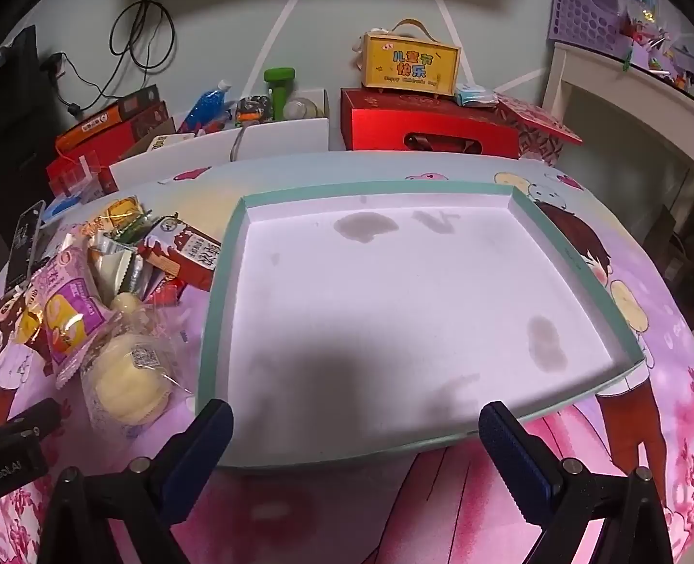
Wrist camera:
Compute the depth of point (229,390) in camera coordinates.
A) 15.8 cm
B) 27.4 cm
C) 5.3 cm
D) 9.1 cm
A
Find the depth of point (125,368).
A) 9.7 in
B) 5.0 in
B
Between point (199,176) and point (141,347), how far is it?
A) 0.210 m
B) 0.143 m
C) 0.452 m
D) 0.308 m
D
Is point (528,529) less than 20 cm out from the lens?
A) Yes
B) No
A
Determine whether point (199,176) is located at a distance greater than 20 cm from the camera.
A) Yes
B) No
A
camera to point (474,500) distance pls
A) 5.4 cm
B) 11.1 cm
B
